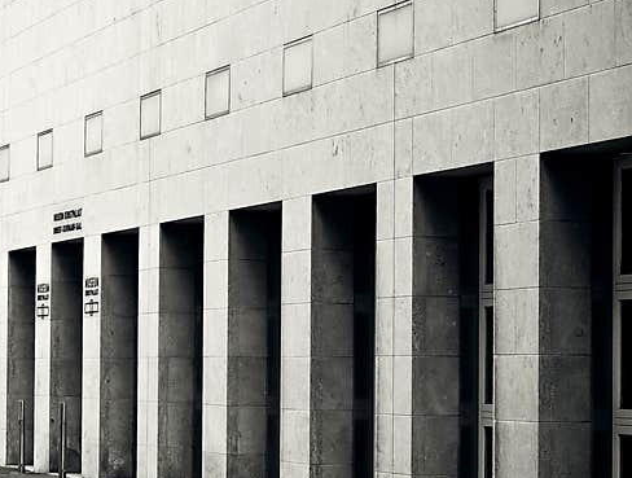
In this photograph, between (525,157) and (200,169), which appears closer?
(525,157)

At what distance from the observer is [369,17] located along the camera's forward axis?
2037cm

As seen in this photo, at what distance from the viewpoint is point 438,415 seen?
764 inches

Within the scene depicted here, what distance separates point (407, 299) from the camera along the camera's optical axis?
766 inches

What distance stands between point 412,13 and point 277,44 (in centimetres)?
343

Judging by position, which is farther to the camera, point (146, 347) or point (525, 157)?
point (146, 347)

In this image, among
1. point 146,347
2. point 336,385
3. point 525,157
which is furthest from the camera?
point 146,347

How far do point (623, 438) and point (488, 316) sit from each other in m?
2.85

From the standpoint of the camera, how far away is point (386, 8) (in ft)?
65.6

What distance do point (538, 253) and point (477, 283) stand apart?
272 centimetres

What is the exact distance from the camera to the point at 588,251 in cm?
1725

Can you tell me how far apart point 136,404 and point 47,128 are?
541 cm

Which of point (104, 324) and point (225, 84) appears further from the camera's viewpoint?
point (104, 324)

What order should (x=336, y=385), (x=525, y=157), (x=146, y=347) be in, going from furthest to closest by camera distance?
(x=146, y=347) > (x=336, y=385) > (x=525, y=157)

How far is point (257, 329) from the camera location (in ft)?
78.9

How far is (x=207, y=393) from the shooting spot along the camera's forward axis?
24.5 m

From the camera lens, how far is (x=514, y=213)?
17447 mm

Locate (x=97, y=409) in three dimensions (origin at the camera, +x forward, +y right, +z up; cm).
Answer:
(2828, -327, -257)

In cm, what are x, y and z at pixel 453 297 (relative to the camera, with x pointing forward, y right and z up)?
(1962, 143, -60)

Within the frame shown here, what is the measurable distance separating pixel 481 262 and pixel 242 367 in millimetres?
5181

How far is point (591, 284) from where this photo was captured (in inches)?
685

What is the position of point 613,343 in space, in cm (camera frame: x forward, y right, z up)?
(1739, 273, -96)

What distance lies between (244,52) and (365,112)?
11.6ft
